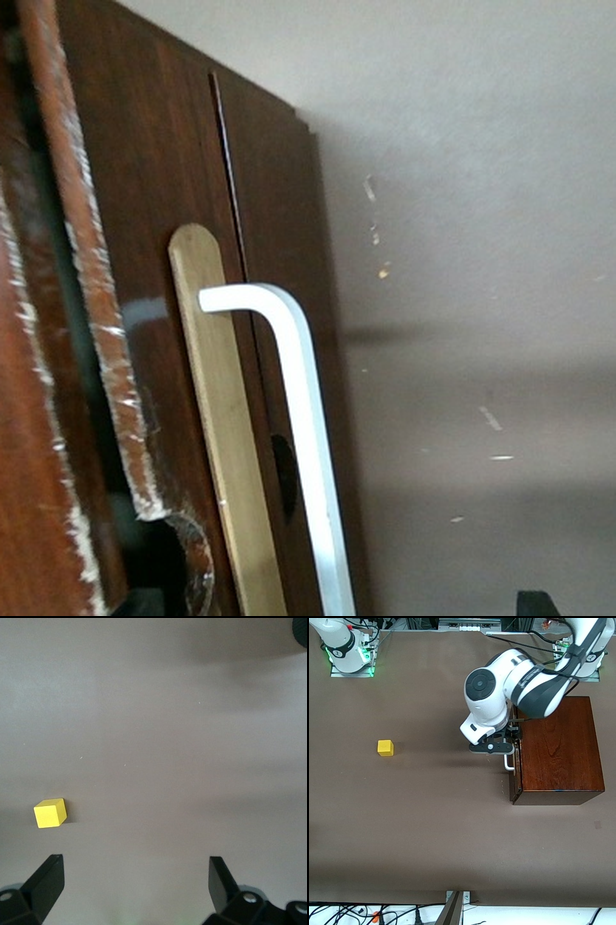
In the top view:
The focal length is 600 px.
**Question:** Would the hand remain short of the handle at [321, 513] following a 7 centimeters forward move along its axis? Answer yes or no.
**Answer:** no

